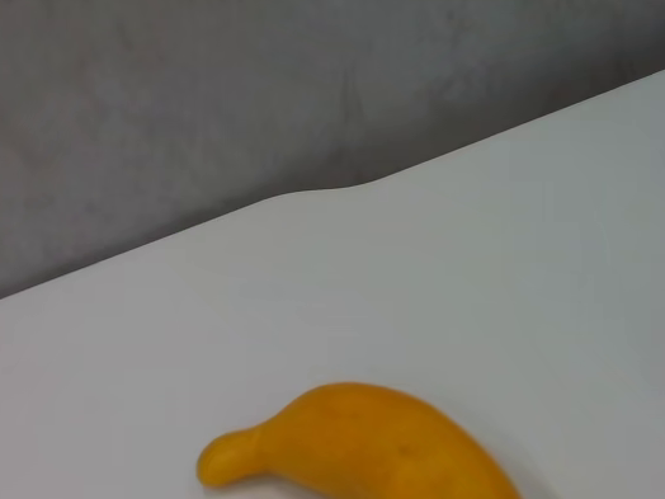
Operator: Estimate how far the surface at (415, 333) lies from the surface at (641, 104) in the physical scene. In millimetres, please.
Robot: 203 mm.
Operator: Give me the depth of the surface at (410, 277). In millimetres, please.
Robot: 374 mm.
Operator: Depth to the surface at (641, 104), please. In millimetres, please.
Robot: 441 mm.
